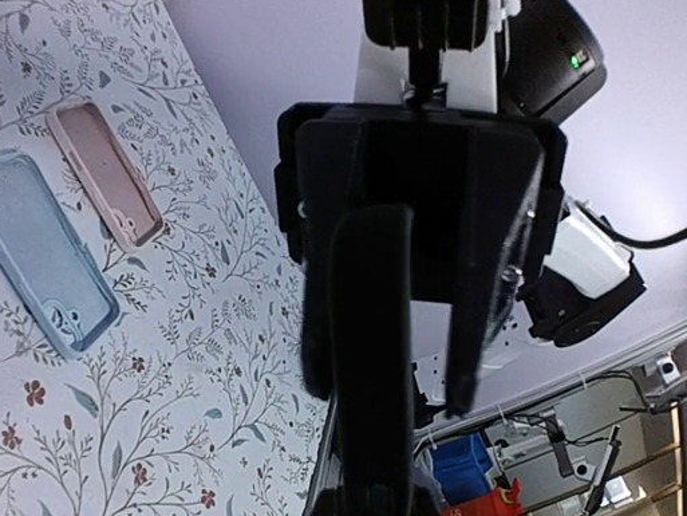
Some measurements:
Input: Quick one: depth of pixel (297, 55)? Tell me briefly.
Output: Looking through the camera, pixel (297, 55) is about 71.2 centimeters away.
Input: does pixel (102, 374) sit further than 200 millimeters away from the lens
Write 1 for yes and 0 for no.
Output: 1
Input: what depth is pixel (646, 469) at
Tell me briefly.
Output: Measured from the camera, pixel (646, 469) is 412.0 centimeters away.
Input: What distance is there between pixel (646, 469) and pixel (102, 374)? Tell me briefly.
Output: In the real scene, pixel (646, 469) and pixel (102, 374) are separated by 583.3 centimeters, point to point.
